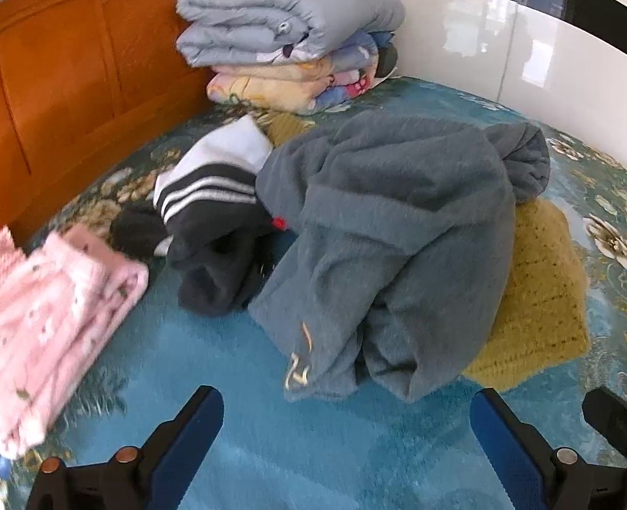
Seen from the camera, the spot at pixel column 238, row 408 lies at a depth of 10.3 inches.
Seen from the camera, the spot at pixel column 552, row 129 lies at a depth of 34.7 inches.
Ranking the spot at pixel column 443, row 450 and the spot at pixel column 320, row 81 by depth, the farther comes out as the spot at pixel column 320, row 81.
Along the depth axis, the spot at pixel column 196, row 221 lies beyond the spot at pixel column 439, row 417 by 2.9 inches.
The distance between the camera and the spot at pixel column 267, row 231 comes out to 14.1 inches.
